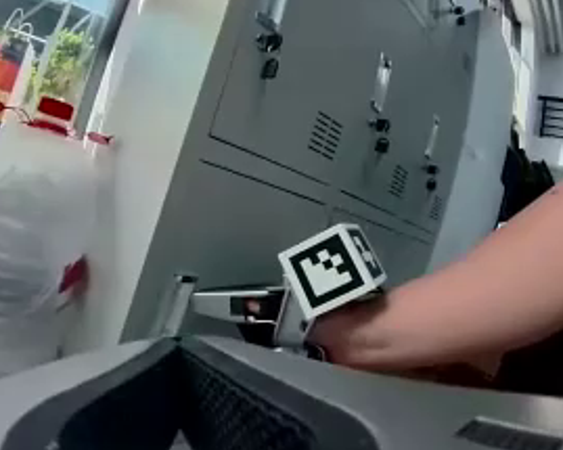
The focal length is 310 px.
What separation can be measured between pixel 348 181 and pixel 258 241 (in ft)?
0.721

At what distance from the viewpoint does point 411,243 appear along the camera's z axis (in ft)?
2.919

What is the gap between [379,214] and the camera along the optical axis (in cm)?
71.3

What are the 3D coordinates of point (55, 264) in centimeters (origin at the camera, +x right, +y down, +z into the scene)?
(-36.1, 7.5, 42.9)

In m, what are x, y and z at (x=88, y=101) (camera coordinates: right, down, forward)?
(-0.551, -0.371, 0.770)

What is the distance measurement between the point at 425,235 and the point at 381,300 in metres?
0.721

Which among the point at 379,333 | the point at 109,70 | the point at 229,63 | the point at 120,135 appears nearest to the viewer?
the point at 379,333

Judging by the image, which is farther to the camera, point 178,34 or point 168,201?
point 178,34

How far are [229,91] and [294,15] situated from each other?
16.0 centimetres

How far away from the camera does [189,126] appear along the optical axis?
0.347 meters

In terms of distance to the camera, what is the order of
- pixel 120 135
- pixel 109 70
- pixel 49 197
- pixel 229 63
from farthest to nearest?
pixel 109 70
pixel 120 135
pixel 49 197
pixel 229 63

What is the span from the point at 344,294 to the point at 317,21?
0.390m

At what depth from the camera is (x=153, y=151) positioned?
394 millimetres

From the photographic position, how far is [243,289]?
33.1 cm

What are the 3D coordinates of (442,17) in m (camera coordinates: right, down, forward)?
(0.455, -0.511, 0.747)

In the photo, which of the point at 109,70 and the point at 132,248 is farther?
the point at 109,70

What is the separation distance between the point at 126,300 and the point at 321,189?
1.156 ft

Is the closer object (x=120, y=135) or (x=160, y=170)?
(x=160, y=170)

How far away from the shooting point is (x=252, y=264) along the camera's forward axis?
489 mm

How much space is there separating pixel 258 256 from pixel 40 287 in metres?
0.360

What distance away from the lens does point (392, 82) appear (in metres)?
0.621

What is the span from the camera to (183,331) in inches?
16.66

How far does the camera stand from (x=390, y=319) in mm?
297
